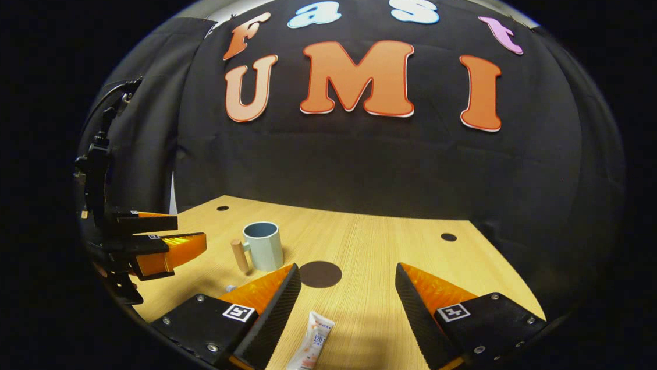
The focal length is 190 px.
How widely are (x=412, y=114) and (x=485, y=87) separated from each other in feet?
0.931

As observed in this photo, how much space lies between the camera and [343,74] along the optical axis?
0.470m

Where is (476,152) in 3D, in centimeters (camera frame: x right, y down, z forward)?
(44.7, -11.8, 42.7)

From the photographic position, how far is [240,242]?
0.301m

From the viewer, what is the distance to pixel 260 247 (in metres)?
0.328

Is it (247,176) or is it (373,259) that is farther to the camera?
(247,176)

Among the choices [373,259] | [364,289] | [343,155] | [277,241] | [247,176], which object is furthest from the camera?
[247,176]

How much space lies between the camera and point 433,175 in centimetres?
51.2

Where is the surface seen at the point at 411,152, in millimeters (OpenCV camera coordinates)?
(246, -110, 508)

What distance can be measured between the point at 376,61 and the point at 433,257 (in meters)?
0.633

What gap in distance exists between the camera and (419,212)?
0.580 meters

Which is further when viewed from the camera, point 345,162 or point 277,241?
point 345,162

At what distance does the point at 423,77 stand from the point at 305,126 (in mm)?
416

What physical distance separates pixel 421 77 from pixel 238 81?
690mm

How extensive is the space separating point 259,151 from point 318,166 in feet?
0.823

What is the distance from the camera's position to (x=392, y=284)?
304mm

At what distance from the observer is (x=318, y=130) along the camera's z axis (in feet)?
1.894

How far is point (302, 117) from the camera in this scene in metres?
0.577

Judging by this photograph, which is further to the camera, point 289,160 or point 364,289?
point 289,160

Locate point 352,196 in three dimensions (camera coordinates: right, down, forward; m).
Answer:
(0.082, 0.045, 0.634)

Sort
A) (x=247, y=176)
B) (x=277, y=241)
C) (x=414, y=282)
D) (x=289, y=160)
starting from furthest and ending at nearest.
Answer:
(x=247, y=176) > (x=289, y=160) > (x=277, y=241) > (x=414, y=282)

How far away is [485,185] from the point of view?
45.5 centimetres

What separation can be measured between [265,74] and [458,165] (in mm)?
764
